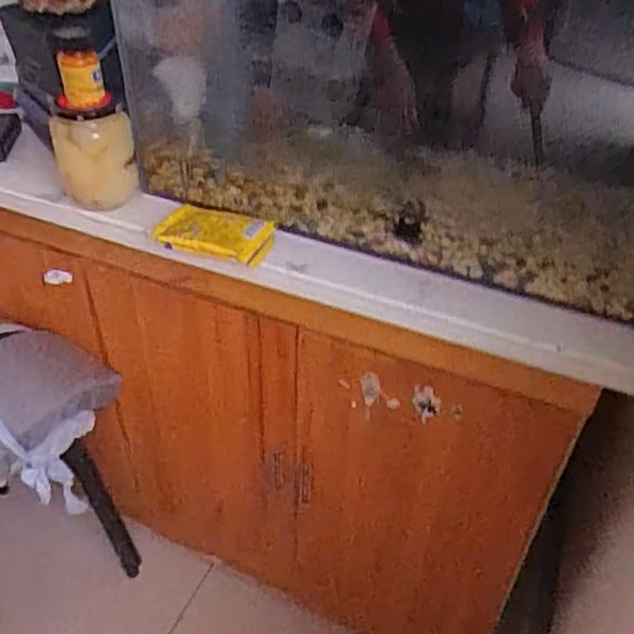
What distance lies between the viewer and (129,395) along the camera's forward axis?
3.485ft

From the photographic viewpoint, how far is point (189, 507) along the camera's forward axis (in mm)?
1156

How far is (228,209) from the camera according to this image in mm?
723

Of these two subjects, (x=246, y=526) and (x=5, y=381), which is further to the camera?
(x=246, y=526)

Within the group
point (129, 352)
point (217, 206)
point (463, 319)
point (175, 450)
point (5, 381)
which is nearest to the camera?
point (463, 319)

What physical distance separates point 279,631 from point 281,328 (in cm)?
63.2

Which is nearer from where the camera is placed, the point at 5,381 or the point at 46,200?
the point at 46,200

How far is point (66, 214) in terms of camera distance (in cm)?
75.6

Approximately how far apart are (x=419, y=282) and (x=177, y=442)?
0.621 metres

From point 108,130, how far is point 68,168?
0.231ft

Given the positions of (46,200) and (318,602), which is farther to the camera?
(318,602)

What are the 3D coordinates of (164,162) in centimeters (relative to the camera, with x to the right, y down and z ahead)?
(-18.0, -18.2, 74.6)

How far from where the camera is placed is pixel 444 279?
64.2cm

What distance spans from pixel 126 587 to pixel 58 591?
126mm

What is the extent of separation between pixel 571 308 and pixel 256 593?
2.697 ft

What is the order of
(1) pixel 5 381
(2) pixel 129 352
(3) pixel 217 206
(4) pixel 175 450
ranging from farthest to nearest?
(4) pixel 175 450 > (2) pixel 129 352 > (1) pixel 5 381 > (3) pixel 217 206

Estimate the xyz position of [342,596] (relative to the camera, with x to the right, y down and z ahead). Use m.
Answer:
(0.043, 0.483, 1.092)

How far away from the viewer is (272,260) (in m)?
0.671

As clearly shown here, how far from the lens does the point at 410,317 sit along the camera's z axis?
61.9cm

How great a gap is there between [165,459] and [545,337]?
760 mm

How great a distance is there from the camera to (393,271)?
2.133 ft

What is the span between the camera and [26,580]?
1.184 m

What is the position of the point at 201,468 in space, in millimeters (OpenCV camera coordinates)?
(-202, 264, 1102)
